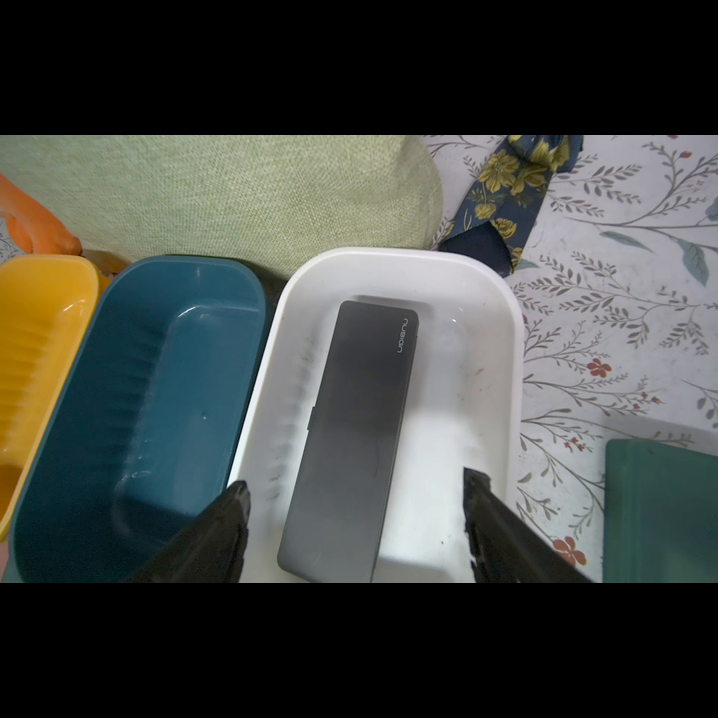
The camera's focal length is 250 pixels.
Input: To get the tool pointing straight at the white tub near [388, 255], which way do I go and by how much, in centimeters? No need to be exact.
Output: The move is 2 cm right and 7 cm up.
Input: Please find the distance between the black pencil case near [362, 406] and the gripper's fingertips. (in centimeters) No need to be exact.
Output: 10 cm.
